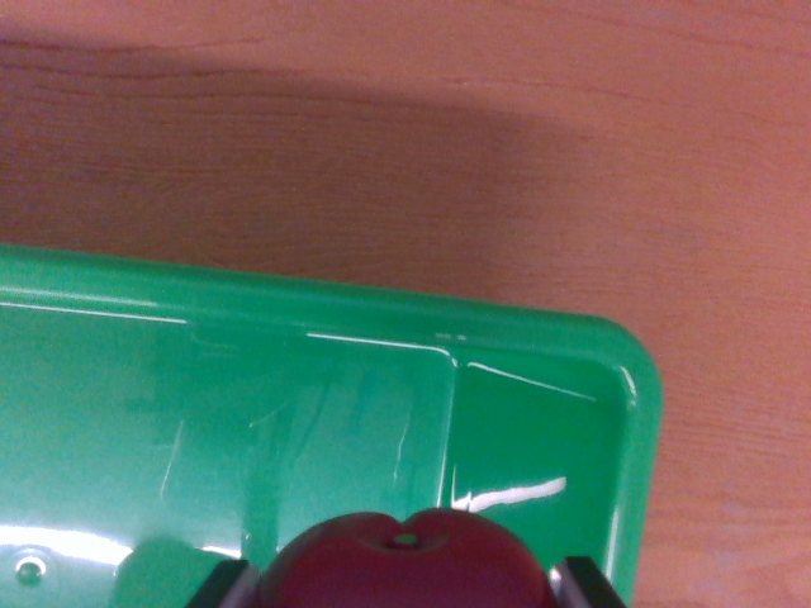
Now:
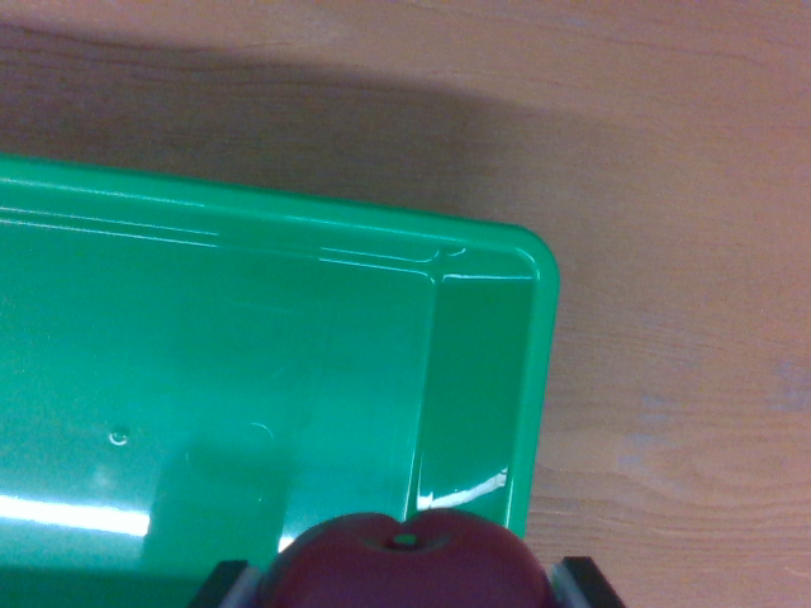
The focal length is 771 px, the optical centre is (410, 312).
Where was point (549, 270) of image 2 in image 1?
[649, 387]
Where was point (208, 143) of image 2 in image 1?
[147, 178]
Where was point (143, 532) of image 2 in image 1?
out of view
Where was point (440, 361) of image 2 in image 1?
[465, 470]
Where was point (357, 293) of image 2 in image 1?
[353, 377]
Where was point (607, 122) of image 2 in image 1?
[686, 146]
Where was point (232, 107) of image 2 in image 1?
[180, 128]
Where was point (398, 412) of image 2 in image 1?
hidden
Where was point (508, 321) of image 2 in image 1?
[577, 449]
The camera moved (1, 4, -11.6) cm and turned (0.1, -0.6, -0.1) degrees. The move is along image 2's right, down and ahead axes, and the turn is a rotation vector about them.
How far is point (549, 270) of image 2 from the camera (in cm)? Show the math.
In image 1: (649, 387)
Lens distortion: small
With the camera's turn undone = (649, 387) rotated by (-0.1, 0.6, 0.1) degrees = (658, 389)
Disparity in y = 389 - 270 = 119 px
Pixels from centre = 389 - 312 = 77 px
Depth = (focal length * move down - pixels from centre * move ahead) / disparity = (771 * 4 - 77 * (-11.6)) / 119 = (3084 - (-893.2)) / 119 = 3977.2 / 119 = 33.4 cm
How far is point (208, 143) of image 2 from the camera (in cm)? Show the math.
In image 1: (147, 178)
Lens distortion: small
With the camera's turn undone = (147, 178) rotated by (-0.1, 0.6, 0.1) degrees = (156, 179)
Disparity in x = 156 - 208 = -52 px
Pixels from centre = 156 - 410 = -254 px
Depth = (focal length * move right - pixels from centre * move ahead) / disparity = (771 * 1 - (-254) * (-11.6)) / (-52) = (771 - 2946.4) / (-52) = -2175.4 / (-52) = 41.8 cm
